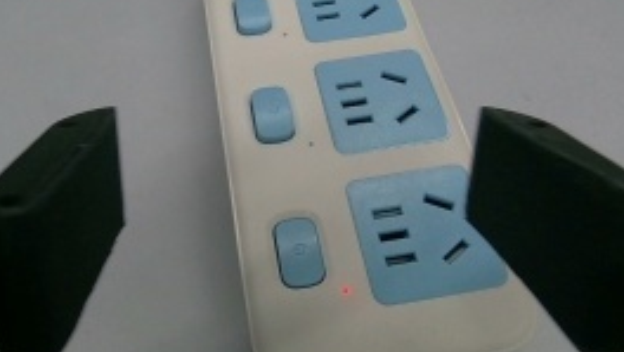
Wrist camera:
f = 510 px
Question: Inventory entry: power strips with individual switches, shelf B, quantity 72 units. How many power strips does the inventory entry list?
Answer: The entry lists 72 units.

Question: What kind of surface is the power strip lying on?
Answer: A plain grey surface

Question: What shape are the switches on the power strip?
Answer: The switches are rectangles with rounded corners.

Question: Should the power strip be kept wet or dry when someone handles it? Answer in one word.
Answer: Dry

Question: Camera distance of the strip near <329, 145>? Reply in plain English.
Answer: It's roughly 5.8 inches from the lens.

